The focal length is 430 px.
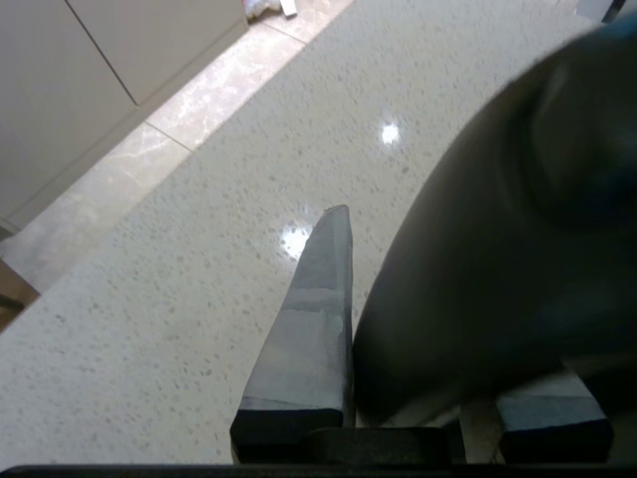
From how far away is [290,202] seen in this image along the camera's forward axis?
0.33 meters

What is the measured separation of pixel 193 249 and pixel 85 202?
134.2 centimetres

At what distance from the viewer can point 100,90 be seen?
1.41 meters

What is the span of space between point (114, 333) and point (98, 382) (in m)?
0.03

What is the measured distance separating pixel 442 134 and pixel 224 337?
0.23 metres

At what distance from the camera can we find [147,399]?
27.3 centimetres

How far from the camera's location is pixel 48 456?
0.26 metres

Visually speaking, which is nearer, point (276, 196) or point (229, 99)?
point (276, 196)

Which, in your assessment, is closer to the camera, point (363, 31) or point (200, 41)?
point (363, 31)

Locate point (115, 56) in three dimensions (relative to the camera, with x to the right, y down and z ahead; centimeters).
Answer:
(-61.4, -55.7, 137.1)

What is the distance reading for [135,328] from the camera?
296 mm

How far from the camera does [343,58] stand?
0.39 meters

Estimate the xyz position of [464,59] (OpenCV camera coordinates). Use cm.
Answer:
(13.1, -15.9, 37.6)

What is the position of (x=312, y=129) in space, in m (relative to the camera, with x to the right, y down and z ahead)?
(-0.004, -0.088, 0.355)

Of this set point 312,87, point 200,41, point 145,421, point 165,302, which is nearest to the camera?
point 145,421

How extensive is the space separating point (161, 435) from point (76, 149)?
143.6 centimetres

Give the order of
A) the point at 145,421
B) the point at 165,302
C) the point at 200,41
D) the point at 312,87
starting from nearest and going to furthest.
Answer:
the point at 145,421, the point at 165,302, the point at 312,87, the point at 200,41

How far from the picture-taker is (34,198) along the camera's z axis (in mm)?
1451

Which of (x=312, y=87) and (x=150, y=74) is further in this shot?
(x=150, y=74)

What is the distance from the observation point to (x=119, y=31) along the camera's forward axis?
133.8 cm

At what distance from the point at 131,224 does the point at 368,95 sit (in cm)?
21.5

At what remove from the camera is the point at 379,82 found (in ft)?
1.22

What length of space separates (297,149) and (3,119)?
128.6cm
